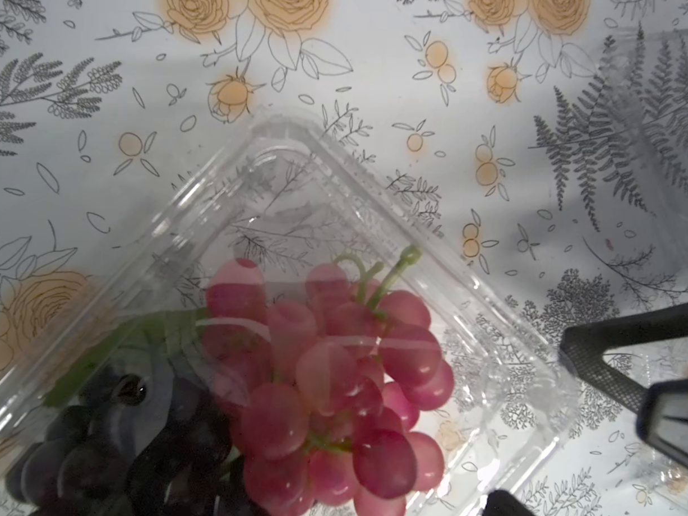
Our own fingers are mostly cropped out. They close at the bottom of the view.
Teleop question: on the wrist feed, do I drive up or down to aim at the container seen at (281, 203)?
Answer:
up
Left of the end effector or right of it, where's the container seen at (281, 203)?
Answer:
left
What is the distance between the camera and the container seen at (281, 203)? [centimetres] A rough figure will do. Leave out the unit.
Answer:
18
